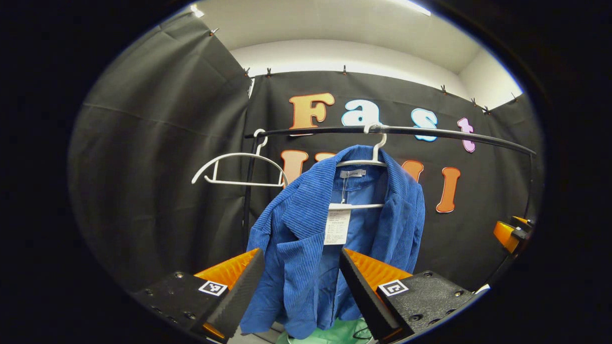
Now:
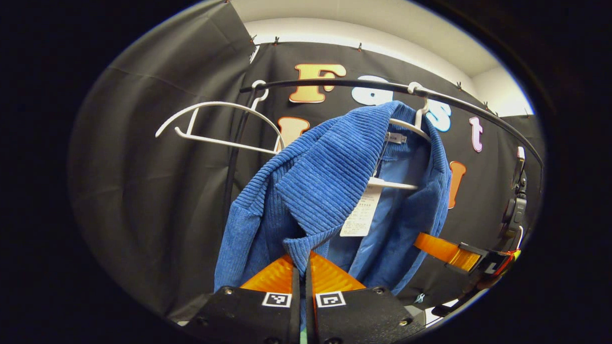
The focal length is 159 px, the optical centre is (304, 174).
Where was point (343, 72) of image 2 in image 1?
[331, 100]
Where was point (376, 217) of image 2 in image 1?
[350, 230]
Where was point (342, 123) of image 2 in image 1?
[307, 176]
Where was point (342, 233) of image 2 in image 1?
[325, 243]
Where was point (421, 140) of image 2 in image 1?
[382, 168]
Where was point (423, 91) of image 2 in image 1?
[377, 128]
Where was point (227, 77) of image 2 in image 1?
[231, 114]
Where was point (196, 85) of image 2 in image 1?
[205, 126]
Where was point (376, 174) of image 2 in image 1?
[344, 201]
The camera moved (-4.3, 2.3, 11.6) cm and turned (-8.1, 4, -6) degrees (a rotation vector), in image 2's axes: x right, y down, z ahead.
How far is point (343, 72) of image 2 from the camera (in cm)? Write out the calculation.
Same point in image 1: (331, 100)
Lens distortion: too large to triangulate
Depth ≈ 70.6 cm
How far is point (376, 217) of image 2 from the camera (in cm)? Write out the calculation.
Same point in image 1: (350, 230)
Lens distortion: too large to triangulate
Depth ≈ 21.1 cm
